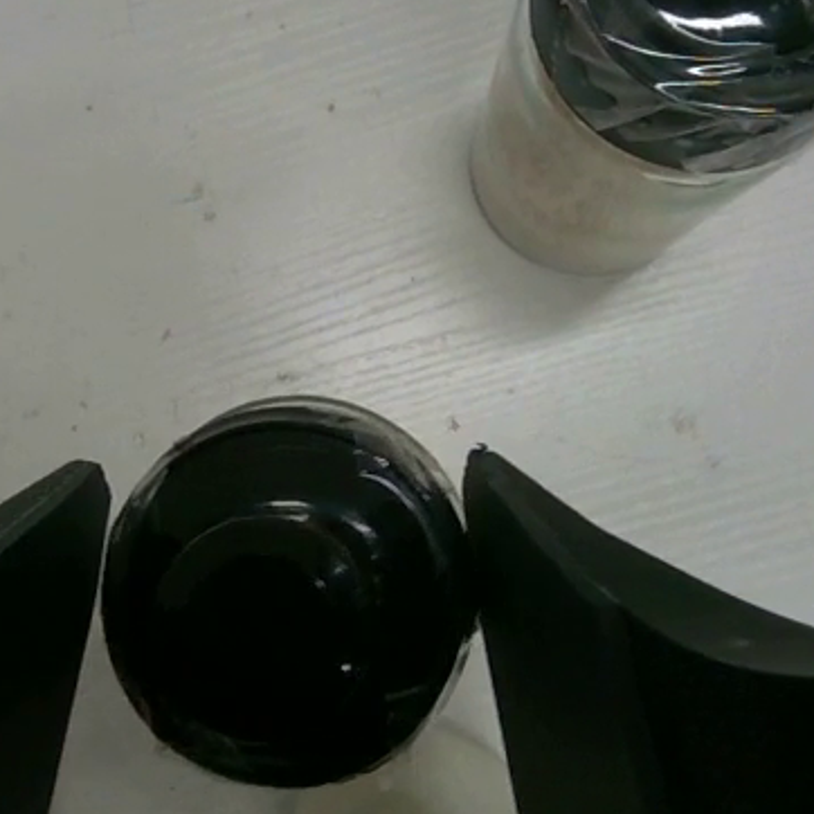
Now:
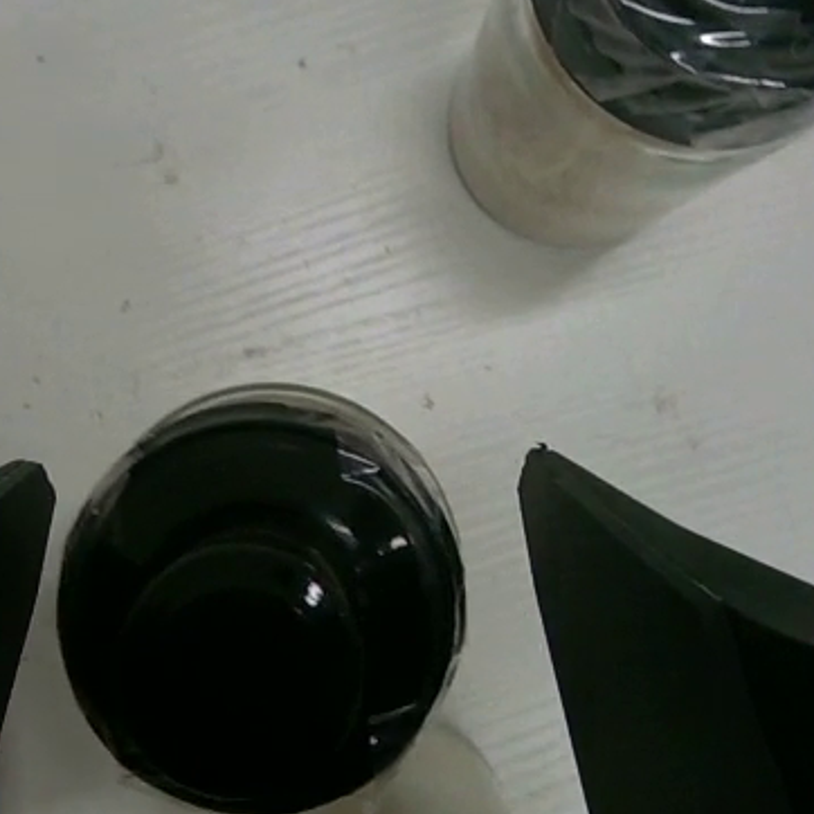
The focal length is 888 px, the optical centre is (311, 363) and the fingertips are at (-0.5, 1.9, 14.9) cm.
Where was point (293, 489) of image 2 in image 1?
[316, 489]
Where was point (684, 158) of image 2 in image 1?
[683, 183]
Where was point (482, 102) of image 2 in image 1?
[498, 138]
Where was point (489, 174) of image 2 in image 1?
[507, 206]
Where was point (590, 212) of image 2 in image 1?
[604, 240]
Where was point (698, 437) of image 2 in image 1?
[717, 457]
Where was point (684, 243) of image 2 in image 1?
[699, 271]
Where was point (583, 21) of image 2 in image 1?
[578, 58]
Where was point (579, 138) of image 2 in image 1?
[586, 168]
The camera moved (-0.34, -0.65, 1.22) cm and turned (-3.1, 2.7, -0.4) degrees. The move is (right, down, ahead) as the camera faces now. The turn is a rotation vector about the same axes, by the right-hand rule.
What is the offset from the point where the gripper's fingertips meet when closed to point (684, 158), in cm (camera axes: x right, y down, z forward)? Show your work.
Same point in image 1: (683, 183)
Lens distortion: small
With the camera's turn undone = (683, 183) rotated by (3.1, -2.7, 0.4) degrees = (640, 139)
Shift in x = 640 - 684 = -44 px
Pixels from centre = 640 - 311 = 329 px
Depth = (focal length · move right - pixels from centre · move ahead) / shift = (888 · (-0.34) - 329 · 1.22) / (-44) = (-301.92 - 401.38) / (-44) = -703.3 / (-44) = 16.0 cm
Right of the camera = (x - centre x) · depth / focal length = (684 - 311) · 16.0 / 888 = 6.7 cm
Down from the camera = (y - centre y) · depth / focal length = (158 - 363) · 16.0 / 888 = -3.7 cm
Offset = (right, down, depth) - fingertips = (6.7, -3.7, 16.0) - (-0.5, 1.9, 14.9) = (7.2, -5.6, 1.1) cm
Between the fingers? no
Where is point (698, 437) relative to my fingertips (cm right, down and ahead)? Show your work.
Same point in image 1: (717, 457)
Lens distortion: small
With the camera's turn undone = (717, 457) rotated by (3.1, -2.7, 0.4) degrees = (665, 410)
Shift in x = 665 - 698 = -33 px
Pixels from centre = 665 - 311 = 354 px
Depth = (focal length · move right - pixels from centre · move ahead) / shift = (888 · (-0.34) - 354 · 1.22) / (-33) = (-301.92 - 431.88) / (-33) = -733.8 / (-33) = 22.2 cm
Right of the camera = (x - centre x) · depth / focal length = (698 - 311) · 22.2 / 888 = 9.7 cm
Down from the camera = (y - centre y) · depth / focal length = (437 - 363) · 22.2 / 888 = 1.8 cm
Offset = (right, down, depth) - fingertips = (9.7, 1.8, 22.2) - (-0.5, 1.9, 14.9) = (10.2, -0.1, 7.3) cm
Between the fingers? no
